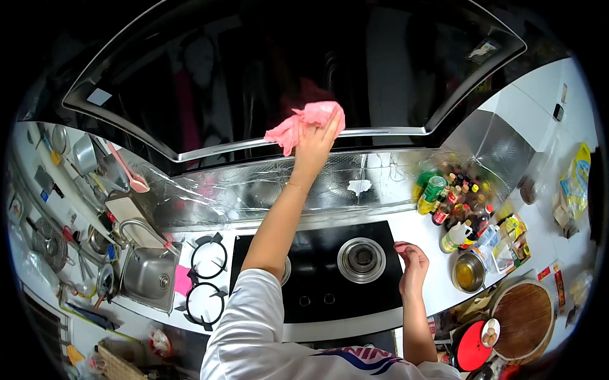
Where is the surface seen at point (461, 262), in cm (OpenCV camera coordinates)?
(72.0, 30.2, 64.9)

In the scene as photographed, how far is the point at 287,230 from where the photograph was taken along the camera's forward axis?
0.377 metres

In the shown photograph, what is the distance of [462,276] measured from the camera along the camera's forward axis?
62.5 centimetres

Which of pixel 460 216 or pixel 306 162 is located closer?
pixel 306 162

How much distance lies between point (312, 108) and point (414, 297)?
429mm

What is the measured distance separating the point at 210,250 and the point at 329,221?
60.2 centimetres

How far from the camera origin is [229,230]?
0.937 m

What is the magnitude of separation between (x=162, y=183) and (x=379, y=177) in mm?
907

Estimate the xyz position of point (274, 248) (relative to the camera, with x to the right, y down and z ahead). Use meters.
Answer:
(-0.057, 0.096, 0.350)

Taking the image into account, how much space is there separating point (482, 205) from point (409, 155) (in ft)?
1.522

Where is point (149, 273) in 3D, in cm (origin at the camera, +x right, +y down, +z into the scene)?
(-103.2, 51.1, 90.8)

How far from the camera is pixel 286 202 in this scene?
1.298 ft

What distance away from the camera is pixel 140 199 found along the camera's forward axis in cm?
72.9

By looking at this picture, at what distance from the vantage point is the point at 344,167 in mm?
700

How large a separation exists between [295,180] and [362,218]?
0.563 metres

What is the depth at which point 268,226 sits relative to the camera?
1.209ft

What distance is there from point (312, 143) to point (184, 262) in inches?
34.41

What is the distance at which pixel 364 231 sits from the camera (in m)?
1.066

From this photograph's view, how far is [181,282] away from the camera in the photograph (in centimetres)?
73.0
